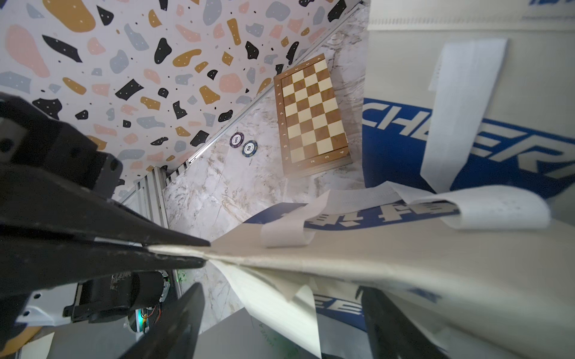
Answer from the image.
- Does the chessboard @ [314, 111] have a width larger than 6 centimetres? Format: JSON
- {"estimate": true}
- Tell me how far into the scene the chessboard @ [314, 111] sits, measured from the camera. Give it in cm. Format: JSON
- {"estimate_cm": 38.4}
